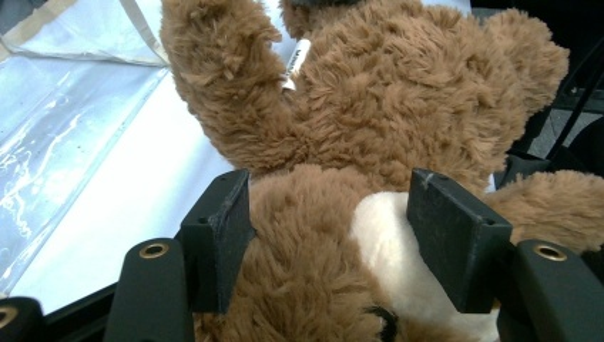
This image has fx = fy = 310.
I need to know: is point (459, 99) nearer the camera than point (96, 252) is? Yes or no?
Yes.
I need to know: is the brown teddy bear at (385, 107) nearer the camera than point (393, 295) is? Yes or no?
No.
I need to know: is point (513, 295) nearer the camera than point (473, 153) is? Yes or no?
Yes.
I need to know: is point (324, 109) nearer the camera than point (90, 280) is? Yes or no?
Yes.
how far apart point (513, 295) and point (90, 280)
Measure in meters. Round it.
~0.23 m.
